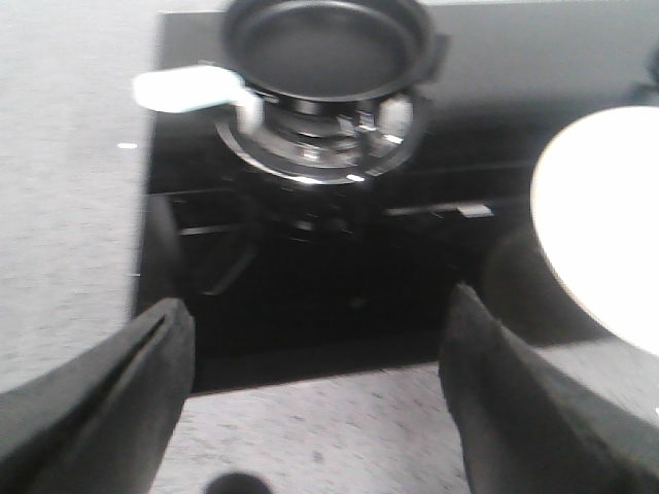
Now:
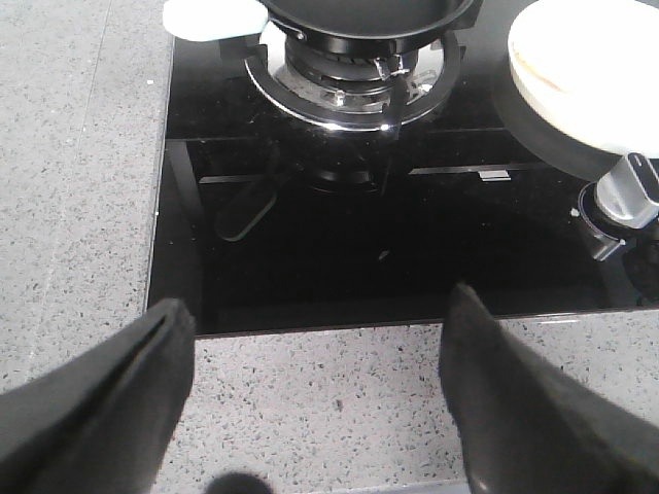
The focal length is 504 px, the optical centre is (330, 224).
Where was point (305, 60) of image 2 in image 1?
[278, 119]
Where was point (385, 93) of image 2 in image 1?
[357, 147]
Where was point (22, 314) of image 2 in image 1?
out of view
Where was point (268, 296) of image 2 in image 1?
[245, 351]
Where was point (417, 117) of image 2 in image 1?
[389, 169]
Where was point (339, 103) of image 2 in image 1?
[312, 158]
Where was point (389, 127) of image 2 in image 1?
[361, 179]
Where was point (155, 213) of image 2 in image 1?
[136, 274]
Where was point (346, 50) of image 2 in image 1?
[316, 112]
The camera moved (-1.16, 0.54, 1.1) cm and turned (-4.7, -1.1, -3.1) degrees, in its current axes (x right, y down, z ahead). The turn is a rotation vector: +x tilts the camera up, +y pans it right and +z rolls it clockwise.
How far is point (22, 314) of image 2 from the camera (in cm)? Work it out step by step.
Same point in image 1: out of view, so can't triangulate
Depth ≈ 29.7 cm
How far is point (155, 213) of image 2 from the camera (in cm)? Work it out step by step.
Same point in image 1: (136, 274)
Lens distortion: small
With the camera's turn undone = (136, 274) rotated by (4.7, 1.1, 3.1) degrees = (146, 222)
Parallax in x = 146 - 155 = -9 px, too small to triangulate
Depth ≈ 33.6 cm
